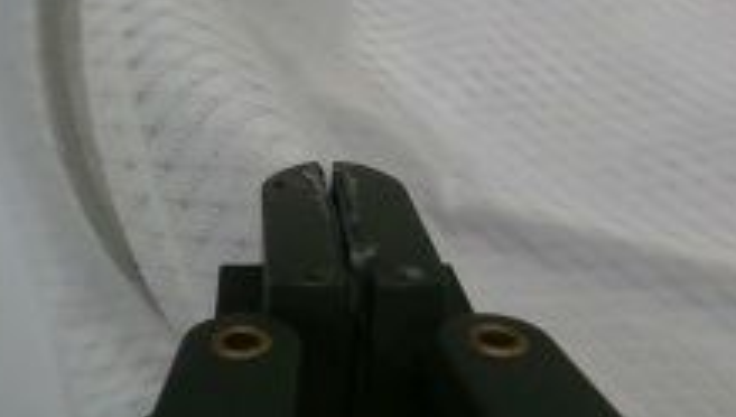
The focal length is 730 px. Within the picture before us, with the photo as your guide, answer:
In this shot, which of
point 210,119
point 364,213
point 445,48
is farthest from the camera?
point 445,48

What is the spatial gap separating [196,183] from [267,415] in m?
0.104

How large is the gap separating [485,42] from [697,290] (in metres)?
0.090

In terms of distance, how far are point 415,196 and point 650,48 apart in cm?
8.4

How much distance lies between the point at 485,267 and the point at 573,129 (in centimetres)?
4.9

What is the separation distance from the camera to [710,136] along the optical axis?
20.3 cm

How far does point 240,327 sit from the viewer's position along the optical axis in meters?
0.074

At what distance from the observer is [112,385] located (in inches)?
6.66

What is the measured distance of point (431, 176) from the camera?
19.8cm

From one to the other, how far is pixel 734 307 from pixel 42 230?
177 mm

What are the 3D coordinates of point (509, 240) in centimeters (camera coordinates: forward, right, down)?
(19.0, 3.5, 0.8)

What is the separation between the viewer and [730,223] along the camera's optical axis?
0.192 meters

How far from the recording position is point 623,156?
0.664ft

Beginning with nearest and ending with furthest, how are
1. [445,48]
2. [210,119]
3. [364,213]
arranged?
[364,213]
[210,119]
[445,48]

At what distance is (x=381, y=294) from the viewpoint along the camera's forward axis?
0.080 meters

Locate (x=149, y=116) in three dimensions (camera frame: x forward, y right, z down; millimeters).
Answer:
(165, -51, -22)

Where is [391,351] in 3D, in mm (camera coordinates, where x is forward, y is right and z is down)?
(81, 2, 16)

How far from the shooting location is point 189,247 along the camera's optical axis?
0.155 m

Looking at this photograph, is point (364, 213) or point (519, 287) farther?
point (519, 287)

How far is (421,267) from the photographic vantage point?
0.084 m

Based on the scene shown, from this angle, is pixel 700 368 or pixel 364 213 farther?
pixel 700 368

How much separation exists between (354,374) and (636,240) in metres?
0.125
